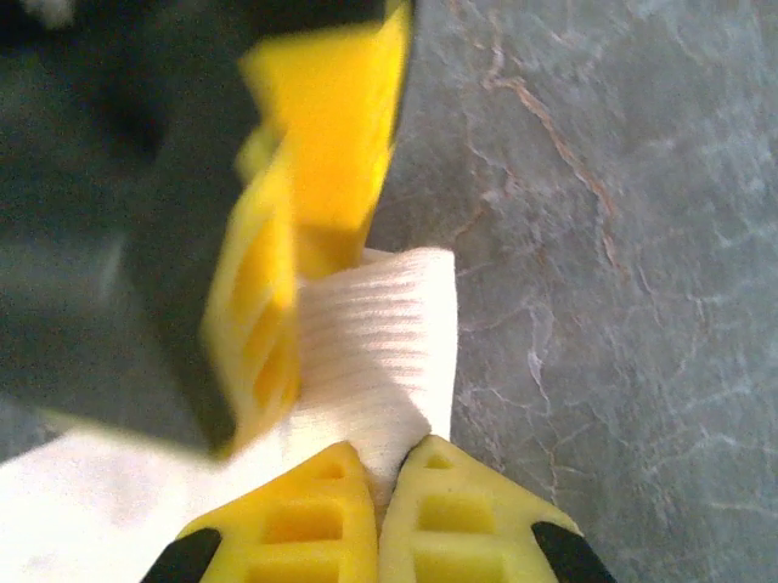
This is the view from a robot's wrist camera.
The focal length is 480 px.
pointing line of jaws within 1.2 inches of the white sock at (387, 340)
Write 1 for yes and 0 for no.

1

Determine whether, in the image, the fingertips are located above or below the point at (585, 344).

below

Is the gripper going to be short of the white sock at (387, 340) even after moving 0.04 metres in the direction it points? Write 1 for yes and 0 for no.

0

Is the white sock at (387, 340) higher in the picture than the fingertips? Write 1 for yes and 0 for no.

1

